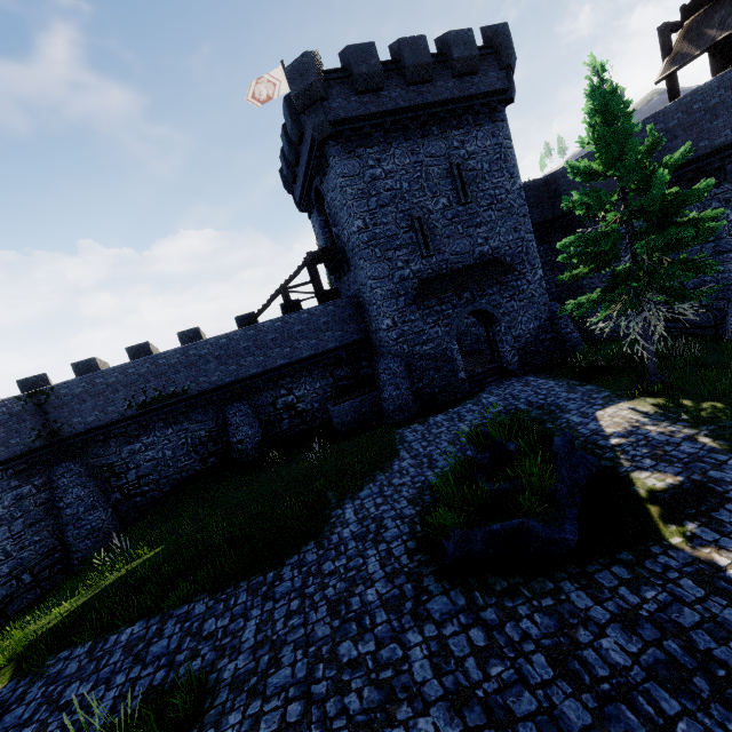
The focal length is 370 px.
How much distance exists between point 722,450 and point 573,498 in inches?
167

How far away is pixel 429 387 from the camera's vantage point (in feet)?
61.8

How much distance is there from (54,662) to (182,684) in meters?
4.32

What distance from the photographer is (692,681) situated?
4.55 m

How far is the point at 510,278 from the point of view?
20.0m

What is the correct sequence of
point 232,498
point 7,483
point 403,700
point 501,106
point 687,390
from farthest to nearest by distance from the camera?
point 501,106 → point 7,483 → point 232,498 → point 687,390 → point 403,700

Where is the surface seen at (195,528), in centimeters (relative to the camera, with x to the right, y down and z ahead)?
(-622, 593, 1332)

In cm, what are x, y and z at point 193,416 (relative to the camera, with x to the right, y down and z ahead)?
(-928, 274, 1973)

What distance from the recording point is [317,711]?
485cm

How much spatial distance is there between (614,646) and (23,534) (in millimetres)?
22558

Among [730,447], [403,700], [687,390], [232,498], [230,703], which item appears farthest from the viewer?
[232,498]

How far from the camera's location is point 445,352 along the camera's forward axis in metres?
19.3

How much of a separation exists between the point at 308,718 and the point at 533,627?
11.3 feet

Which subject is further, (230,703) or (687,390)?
(687,390)

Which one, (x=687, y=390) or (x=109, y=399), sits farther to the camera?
(x=109, y=399)

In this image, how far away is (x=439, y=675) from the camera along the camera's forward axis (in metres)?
5.11

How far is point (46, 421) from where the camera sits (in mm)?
17594

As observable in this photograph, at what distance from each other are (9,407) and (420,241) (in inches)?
813

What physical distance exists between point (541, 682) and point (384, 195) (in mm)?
18137

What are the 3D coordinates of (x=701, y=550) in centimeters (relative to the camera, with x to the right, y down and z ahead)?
(570, 314, 621)

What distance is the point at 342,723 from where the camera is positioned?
15.2 ft

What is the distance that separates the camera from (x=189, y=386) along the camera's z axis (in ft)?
62.7

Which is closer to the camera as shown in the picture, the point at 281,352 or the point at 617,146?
the point at 617,146
